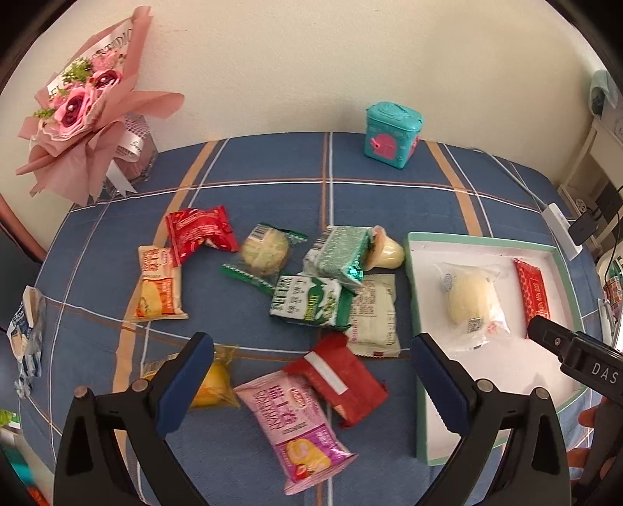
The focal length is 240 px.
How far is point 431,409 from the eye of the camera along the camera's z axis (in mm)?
173

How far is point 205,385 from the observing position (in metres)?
0.160

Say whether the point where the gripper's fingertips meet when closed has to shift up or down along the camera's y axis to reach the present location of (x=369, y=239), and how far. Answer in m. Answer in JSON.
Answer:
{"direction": "up", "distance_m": 0.063}

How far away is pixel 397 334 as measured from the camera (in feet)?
0.664

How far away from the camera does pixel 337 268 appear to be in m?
0.211

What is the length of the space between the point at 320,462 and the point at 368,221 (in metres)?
0.256

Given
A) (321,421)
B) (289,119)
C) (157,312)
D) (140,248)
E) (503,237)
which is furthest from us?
(289,119)

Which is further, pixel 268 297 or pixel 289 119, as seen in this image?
pixel 289 119

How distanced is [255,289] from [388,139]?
0.279m

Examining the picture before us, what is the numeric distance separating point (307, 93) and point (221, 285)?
1.142 feet

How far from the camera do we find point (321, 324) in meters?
0.191

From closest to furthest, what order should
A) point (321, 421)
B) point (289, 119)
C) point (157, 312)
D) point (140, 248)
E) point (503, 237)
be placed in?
point (321, 421) < point (157, 312) < point (140, 248) < point (503, 237) < point (289, 119)

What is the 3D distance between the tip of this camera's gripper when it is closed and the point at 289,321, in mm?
85

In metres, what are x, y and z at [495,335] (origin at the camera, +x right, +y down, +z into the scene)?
(0.208, 0.077, 0.201)

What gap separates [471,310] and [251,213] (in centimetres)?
27.1

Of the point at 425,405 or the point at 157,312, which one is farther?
the point at 157,312

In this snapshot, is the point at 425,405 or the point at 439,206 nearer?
the point at 425,405

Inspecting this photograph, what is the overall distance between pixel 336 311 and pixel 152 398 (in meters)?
0.156

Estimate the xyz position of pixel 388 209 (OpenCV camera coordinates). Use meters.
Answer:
(0.100, -0.075, 0.289)

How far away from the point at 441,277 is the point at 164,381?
0.266 m

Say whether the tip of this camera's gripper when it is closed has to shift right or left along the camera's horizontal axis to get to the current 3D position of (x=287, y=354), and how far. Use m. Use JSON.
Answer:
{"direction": "left", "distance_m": 0.021}

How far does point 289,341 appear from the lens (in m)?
0.217

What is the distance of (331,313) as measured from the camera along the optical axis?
0.188m

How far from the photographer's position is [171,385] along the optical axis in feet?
0.210

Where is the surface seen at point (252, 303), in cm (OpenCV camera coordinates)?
(-5.8, 3.7, 23.6)

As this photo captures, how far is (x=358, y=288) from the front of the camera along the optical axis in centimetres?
21.1

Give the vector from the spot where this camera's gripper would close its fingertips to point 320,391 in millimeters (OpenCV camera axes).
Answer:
(8, 60, 36)
